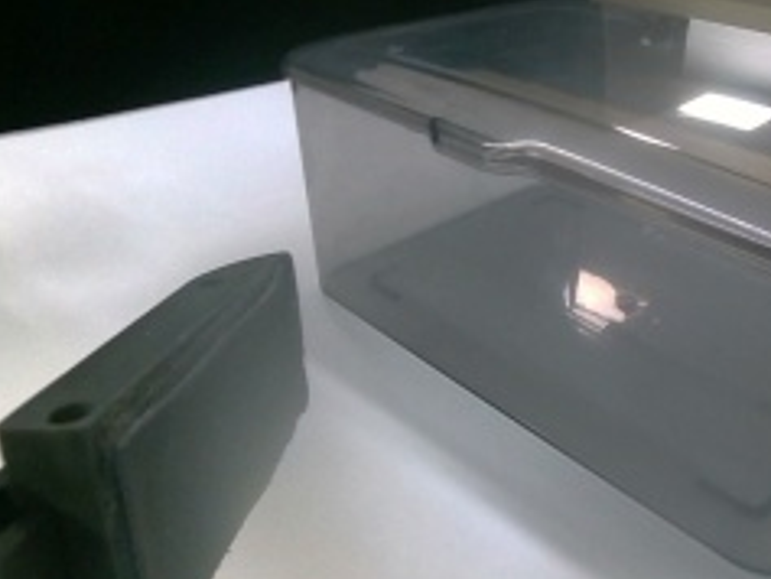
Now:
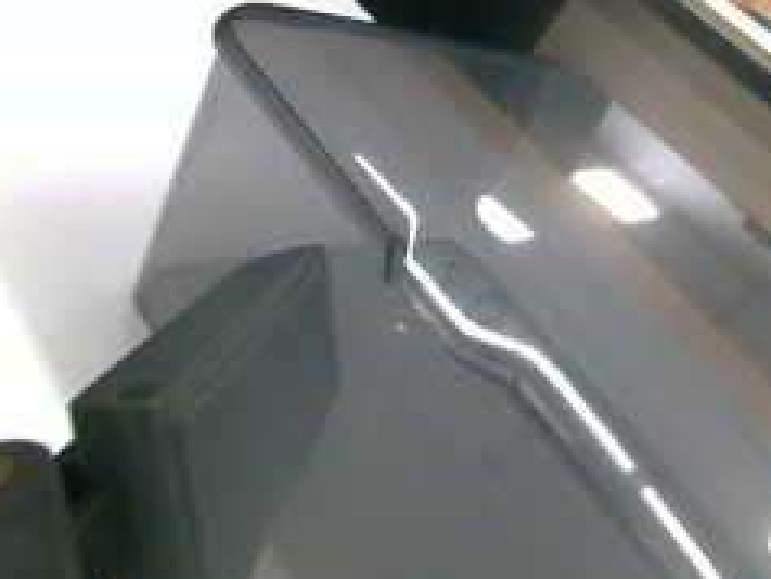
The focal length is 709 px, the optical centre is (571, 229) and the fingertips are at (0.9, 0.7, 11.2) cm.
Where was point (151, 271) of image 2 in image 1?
[328, 273]
